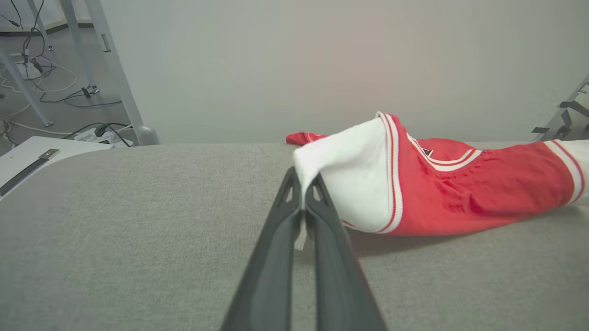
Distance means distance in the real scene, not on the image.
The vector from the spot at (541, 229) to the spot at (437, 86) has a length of 40.1 centimetres.
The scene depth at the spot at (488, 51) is 49.8 centimetres.
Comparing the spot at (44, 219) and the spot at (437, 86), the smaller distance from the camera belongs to the spot at (44, 219).
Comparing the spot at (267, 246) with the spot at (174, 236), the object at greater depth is the spot at (174, 236).
